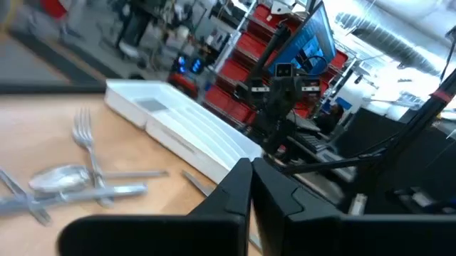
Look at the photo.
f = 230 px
**Relative to the fork at (83, 138), is a leftward gripper move in the camera view a move toward or away from it?**
Toward.

**With image rows numbered from the top starting at zero, is the row number of the fork at (83, 138) smaller than that of the spoon at (65, 178)?**
Yes.

**If the camera pans left, does the fork at (83, 138) leave the frame earlier or later than whatever is at the centre right now?**
Later.

